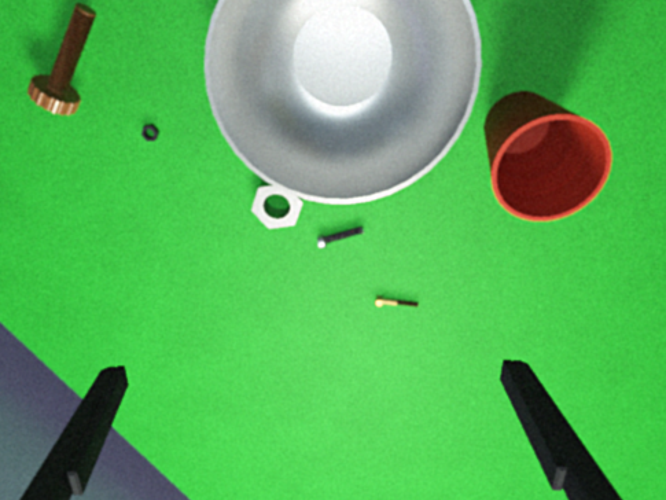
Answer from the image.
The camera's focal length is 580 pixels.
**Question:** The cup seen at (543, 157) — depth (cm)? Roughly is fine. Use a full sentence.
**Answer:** The estimated depth of the cup seen at (543, 157) from the camera is 46 cm.

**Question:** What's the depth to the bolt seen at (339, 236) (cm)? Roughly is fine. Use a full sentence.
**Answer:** In camera coordinates, the bolt seen at (339, 236) has a depth of 51 cm.

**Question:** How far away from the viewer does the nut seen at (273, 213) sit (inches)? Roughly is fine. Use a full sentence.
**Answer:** From the lens, the nut seen at (273, 213) is about 20 in away.

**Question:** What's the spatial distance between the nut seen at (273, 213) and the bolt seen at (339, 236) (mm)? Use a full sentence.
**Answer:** Measured point to point, the nut seen at (273, 213) and the bolt seen at (339, 236) are 62 mm apart.

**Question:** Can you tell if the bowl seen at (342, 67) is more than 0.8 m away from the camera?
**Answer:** no

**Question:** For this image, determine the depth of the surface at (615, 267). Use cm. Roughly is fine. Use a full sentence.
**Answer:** Looking through the camera, the surface at (615, 267) is about 53 cm away.

